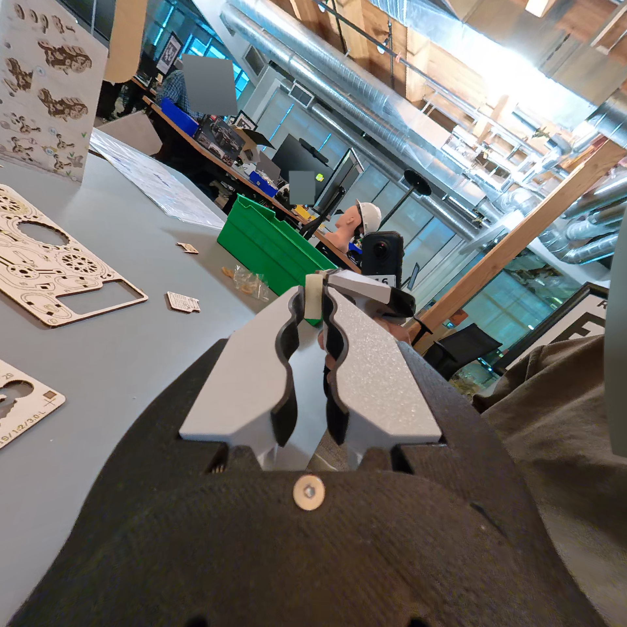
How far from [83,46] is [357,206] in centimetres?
164.9

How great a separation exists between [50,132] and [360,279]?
39.7 cm

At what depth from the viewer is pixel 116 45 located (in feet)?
1.121

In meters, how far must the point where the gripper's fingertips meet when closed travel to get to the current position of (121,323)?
0.175

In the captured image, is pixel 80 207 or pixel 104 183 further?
pixel 104 183

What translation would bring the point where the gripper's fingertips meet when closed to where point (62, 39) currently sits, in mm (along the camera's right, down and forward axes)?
(-267, -277, 127)

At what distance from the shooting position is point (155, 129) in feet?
7.450

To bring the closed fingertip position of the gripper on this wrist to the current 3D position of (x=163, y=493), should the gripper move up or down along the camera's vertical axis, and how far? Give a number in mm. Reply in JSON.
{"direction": "down", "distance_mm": 51}

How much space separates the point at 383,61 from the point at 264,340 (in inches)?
230.29

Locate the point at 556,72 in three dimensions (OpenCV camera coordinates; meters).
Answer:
(1.697, -1.681, 1.833)

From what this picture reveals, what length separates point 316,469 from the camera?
10.20 inches

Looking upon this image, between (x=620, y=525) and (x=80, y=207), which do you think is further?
(x=80, y=207)

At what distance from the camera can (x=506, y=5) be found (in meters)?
1.908

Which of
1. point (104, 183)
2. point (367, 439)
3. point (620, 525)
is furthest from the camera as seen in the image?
point (104, 183)

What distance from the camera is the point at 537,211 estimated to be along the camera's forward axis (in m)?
2.337

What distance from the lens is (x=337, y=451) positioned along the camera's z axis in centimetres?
28.8

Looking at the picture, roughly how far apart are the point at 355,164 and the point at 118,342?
1416 mm

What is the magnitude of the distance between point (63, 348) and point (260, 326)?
16.1 centimetres

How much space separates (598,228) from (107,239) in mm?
3834

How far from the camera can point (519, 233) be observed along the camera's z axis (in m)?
2.403

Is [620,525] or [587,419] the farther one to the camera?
[587,419]

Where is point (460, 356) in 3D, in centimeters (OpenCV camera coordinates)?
(115.4, 33.7, 206.4)

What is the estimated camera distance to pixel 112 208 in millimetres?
355

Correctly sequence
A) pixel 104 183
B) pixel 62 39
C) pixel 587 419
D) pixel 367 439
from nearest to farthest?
pixel 367 439
pixel 587 419
pixel 62 39
pixel 104 183

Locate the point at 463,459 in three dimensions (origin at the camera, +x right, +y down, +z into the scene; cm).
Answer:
(3.4, 3.3, 6.0)

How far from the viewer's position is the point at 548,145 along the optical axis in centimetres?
234.5

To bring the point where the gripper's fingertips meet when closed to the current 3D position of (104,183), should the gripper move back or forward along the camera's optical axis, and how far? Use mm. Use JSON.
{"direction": "forward", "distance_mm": 241}
